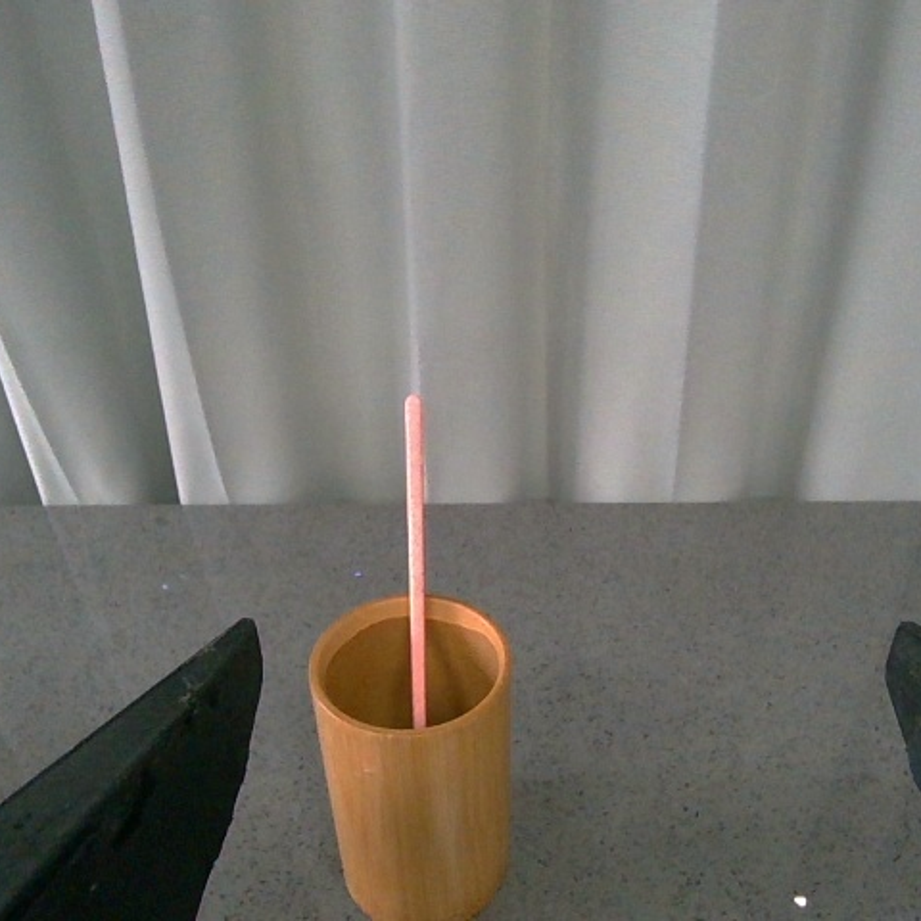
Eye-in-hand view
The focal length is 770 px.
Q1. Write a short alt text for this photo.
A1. A pink stick stands in a round wooden cup on a speckled grey surface, with a pale curtain behind.

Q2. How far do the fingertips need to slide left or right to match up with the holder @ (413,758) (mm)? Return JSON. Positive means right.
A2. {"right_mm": -39}

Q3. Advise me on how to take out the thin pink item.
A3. Grip it near its exposed upper end and lift it straight up so that the container doesn't tip over.

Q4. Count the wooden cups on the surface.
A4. Just one

